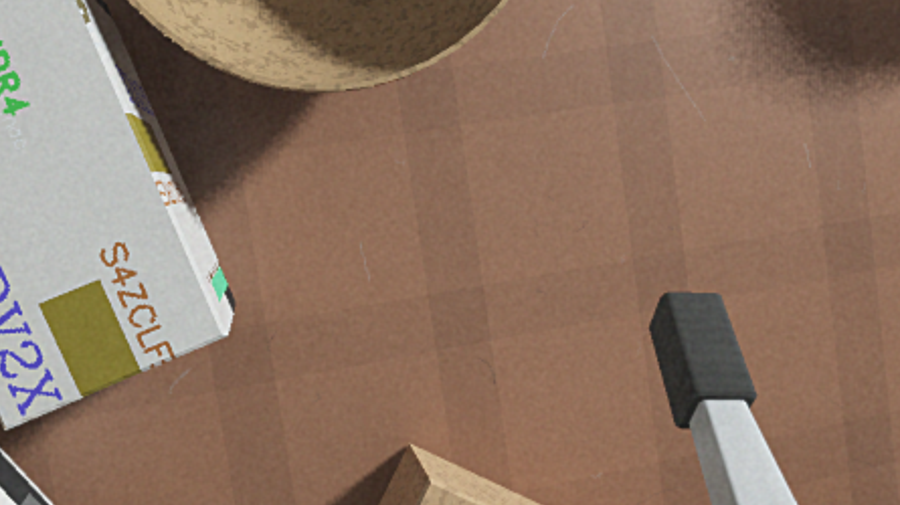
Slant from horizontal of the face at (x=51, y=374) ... 0°
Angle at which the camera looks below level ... 76°
